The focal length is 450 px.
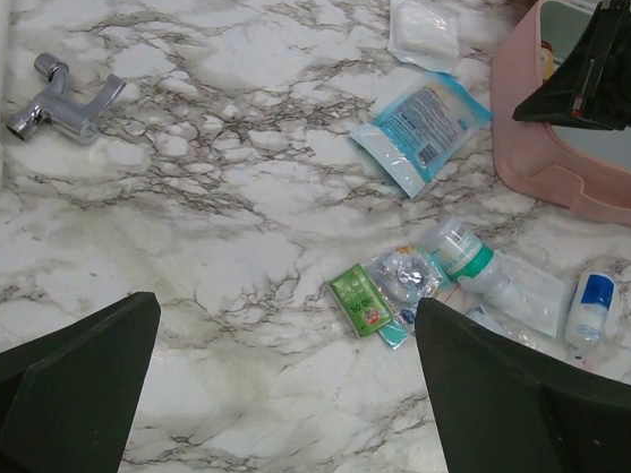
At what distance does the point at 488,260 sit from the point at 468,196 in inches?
4.06

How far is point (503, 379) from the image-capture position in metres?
0.084

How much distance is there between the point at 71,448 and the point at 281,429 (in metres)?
0.290

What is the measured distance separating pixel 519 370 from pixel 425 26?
21.49 inches

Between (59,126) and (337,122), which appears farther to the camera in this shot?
(337,122)

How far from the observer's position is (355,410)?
380mm

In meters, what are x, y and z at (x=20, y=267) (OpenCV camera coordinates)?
(-0.235, 0.025, 0.342)

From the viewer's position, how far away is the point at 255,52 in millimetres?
481

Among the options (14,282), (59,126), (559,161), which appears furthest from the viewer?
(559,161)

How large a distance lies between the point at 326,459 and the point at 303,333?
0.106 m

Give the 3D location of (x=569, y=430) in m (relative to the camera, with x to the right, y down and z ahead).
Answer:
(0.037, 0.028, 0.064)

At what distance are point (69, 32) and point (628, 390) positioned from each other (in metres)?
0.508

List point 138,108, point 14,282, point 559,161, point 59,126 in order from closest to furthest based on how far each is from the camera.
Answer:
point 14,282, point 59,126, point 138,108, point 559,161

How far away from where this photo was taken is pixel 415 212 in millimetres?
469

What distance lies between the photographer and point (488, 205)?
0.500 meters

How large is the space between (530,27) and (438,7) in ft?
0.439

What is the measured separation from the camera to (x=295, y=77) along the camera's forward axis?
48.4 centimetres

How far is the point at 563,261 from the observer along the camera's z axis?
50.4cm

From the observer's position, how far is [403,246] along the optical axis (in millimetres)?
450

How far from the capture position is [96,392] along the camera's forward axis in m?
0.103

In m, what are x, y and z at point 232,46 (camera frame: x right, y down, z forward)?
(-0.088, -0.202, 0.475)

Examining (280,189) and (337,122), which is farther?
(337,122)

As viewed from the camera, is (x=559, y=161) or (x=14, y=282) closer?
(x=14, y=282)
